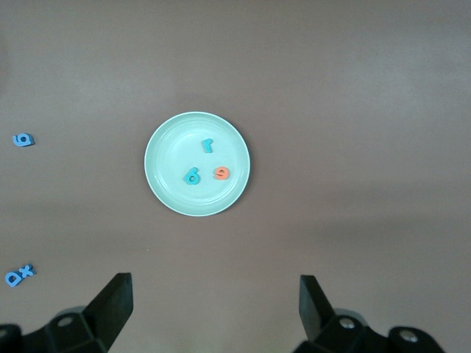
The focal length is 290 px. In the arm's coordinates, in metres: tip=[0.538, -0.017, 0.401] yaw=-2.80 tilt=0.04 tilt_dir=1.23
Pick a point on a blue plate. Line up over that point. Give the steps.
Blue plate: at (195, 143)
Going straight down, the gripper lands at: (234, 178)
Offset right in the picture ≈ -0.075 m
Offset up in the picture ≈ 0.069 m
Picture right, in the arm's axes = (cos(yaw), sin(yaw)) = (cos(-2.80), sin(-2.80)) = (-0.942, -0.335)
Picture up, in the arm's axes = (-sin(yaw), cos(yaw)) = (0.335, -0.942)
Move = offset right × picture right + offset up × picture up = -0.075 × (-0.942, -0.335) + 0.069 × (0.335, -0.942) = (0.094, -0.040) m
Goal = tip + move = (0.538, -0.017) + (0.094, -0.040) = (0.632, -0.057) m
Length of the move = √(0.094² + (-0.040)²) = 0.102 m
Lined up before moving (within 0.02 m)? 0.102 ≥ 0.02, so no
